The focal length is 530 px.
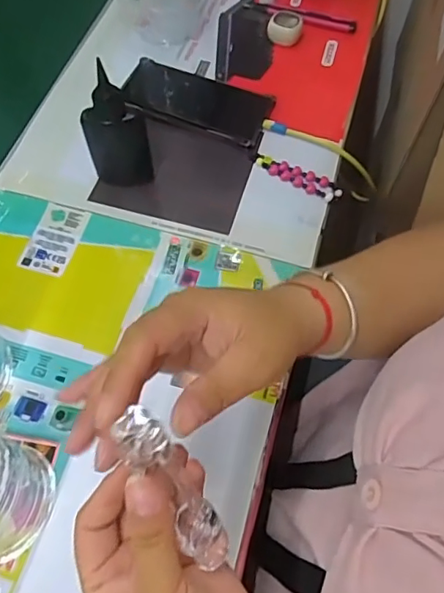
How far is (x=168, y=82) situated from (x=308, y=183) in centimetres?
28.3

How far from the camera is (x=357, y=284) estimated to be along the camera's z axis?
36.5 cm

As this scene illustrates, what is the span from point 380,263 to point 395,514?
17.5 cm

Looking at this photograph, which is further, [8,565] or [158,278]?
[158,278]

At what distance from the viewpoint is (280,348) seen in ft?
0.923

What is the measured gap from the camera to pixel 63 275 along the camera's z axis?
1.612 ft

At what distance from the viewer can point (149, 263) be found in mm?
497

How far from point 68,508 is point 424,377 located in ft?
0.901

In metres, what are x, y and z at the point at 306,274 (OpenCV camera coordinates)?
(0.056, -0.015, 0.347)

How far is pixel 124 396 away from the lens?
0.787ft

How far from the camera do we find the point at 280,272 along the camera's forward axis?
0.492m

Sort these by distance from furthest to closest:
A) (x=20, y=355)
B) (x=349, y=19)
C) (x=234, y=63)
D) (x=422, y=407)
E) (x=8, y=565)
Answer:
1. (x=234, y=63)
2. (x=349, y=19)
3. (x=20, y=355)
4. (x=8, y=565)
5. (x=422, y=407)

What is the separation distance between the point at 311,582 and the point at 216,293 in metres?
0.234

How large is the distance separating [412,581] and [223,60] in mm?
573

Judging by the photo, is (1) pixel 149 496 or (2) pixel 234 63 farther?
(2) pixel 234 63

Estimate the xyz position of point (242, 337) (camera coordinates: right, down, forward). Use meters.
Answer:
(0.011, 0.020, 0.271)

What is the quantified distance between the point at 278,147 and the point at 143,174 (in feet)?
0.511

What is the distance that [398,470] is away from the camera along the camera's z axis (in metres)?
0.267

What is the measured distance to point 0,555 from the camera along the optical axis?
1.284 ft

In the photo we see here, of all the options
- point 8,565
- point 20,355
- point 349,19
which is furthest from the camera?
point 349,19

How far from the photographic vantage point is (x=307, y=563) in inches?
15.75

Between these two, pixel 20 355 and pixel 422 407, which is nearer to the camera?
pixel 422 407

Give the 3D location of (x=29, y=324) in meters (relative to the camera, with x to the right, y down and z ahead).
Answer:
(-0.168, 0.023, 0.467)
